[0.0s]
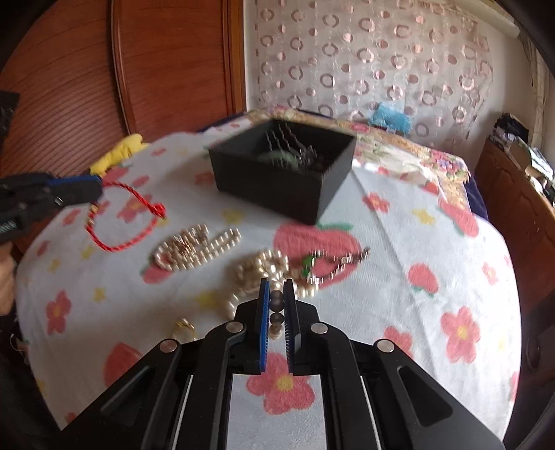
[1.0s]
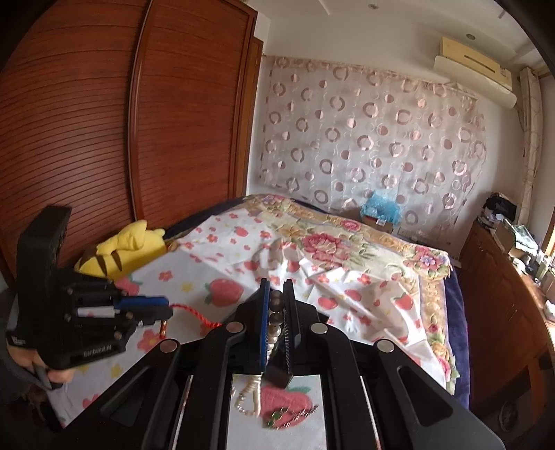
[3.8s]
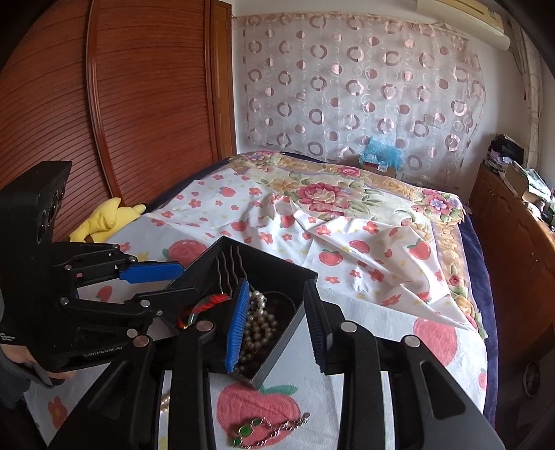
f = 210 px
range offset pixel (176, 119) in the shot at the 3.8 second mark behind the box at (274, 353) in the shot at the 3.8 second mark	74.0 cm
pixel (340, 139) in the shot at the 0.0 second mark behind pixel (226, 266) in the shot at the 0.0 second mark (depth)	7.1 cm
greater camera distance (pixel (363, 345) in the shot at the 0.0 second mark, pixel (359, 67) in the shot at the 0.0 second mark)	Pixel (359, 67) in the shot at the 0.0 second mark
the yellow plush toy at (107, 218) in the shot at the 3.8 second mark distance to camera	49.5 cm
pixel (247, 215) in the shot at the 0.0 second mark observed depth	21.7 cm
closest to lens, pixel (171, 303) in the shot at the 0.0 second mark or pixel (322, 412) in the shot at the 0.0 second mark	Pixel (322, 412) in the shot at the 0.0 second mark
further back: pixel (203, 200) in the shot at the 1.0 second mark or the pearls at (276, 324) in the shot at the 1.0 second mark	Pixel (203, 200) in the shot at the 1.0 second mark
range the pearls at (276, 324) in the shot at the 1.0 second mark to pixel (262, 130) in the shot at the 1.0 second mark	236.5 cm
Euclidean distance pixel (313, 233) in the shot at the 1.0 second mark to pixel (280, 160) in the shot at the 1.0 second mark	124.1 cm
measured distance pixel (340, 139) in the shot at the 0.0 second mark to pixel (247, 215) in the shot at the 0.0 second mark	15.2 cm
